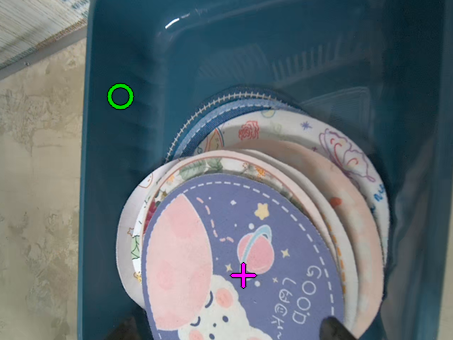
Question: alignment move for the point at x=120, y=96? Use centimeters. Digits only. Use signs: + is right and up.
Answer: [-10.8, 6.6]

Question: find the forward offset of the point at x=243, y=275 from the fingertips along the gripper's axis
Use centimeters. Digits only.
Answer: 7.6

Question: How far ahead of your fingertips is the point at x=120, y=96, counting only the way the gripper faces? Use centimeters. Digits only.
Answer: 18.7

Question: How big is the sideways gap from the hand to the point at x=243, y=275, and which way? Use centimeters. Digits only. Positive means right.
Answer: 1.0

